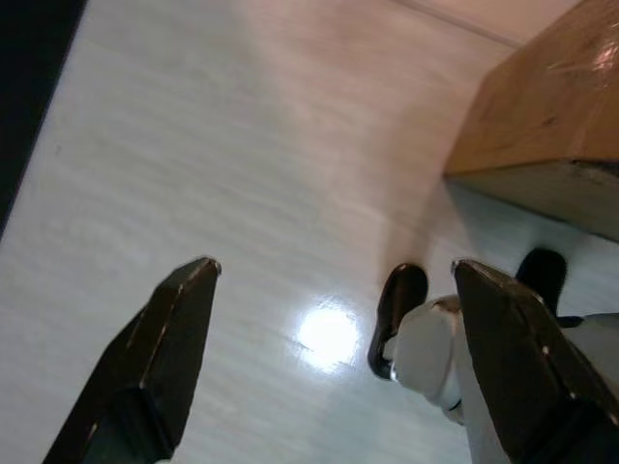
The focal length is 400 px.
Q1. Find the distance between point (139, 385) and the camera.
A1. Roughly 6.7 centimeters from the viewpoint.

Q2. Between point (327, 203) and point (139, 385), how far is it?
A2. About 57.3 centimeters.

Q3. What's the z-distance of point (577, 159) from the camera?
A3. Around 31.0 centimeters.

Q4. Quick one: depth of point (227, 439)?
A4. About 66.9 centimeters.

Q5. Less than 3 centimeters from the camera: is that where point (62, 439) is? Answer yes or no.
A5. No

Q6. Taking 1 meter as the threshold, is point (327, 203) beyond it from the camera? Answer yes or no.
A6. No

